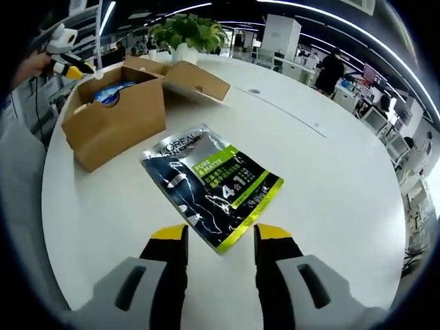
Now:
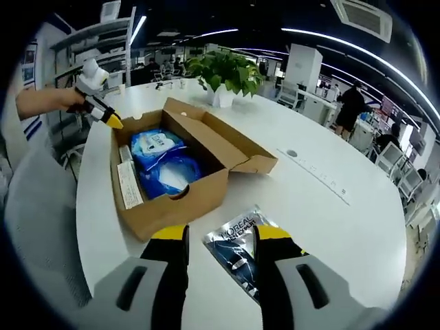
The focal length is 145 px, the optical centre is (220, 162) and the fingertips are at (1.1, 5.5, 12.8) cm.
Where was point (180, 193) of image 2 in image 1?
[113, 102]
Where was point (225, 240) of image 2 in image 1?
[163, 156]
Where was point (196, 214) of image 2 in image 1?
[136, 134]
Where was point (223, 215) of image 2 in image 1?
[164, 135]
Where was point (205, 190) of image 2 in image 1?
[138, 100]
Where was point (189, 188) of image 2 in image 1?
[119, 95]
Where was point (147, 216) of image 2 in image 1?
[83, 129]
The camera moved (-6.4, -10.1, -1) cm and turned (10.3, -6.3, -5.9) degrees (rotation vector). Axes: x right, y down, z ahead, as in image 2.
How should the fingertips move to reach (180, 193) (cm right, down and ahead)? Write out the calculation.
Match in image 1: (113, 102)
Lens distortion: too large to triangulate
Depth ≈ 17.4 cm
Right of the camera ≈ -5.0 cm
Down from the camera ≈ 3.9 cm
Offset = (right, down, depth) - fingertips = (-5.0, 3.9, 17.4) - (1.1, 5.5, 12.8) = (-6.1, -1.6, 4.6) cm
Between the fingers? no
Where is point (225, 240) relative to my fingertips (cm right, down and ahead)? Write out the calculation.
Match in image 1: (163, 156)
Lens distortion: too large to triangulate
Depth ≈ 20.1 cm
Right of the camera ≈ 0.7 cm
Down from the camera ≈ 12.0 cm
Offset = (right, down, depth) - fingertips = (0.7, 12.0, 20.1) - (1.1, 5.5, 12.8) = (-0.4, 6.5, 7.3) cm
Between the fingers? no
